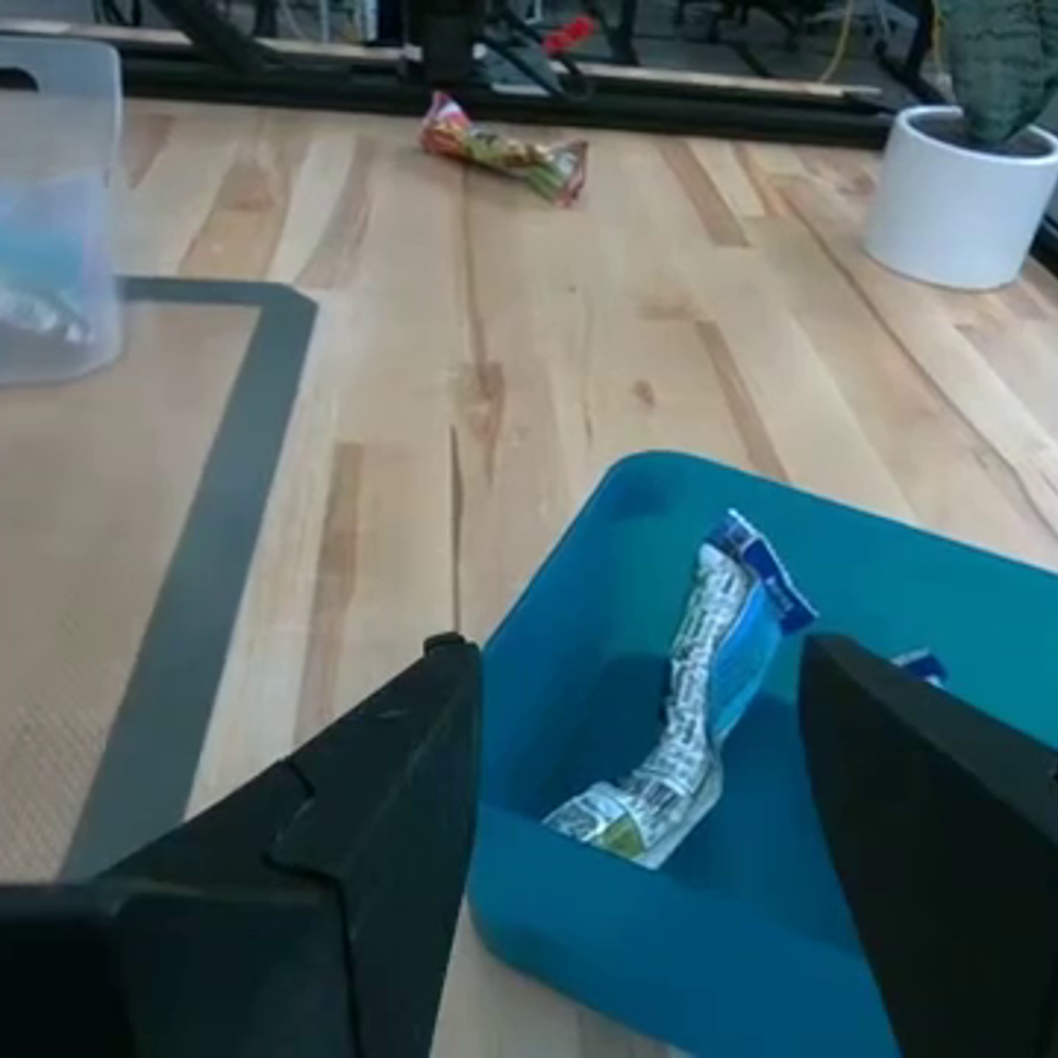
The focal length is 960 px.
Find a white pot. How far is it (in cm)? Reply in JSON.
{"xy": [959, 207], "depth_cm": 51.3}
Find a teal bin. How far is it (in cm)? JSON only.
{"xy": [703, 944], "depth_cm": 17.4}
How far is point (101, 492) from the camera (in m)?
0.33
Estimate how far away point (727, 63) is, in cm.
450.1
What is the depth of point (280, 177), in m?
0.57
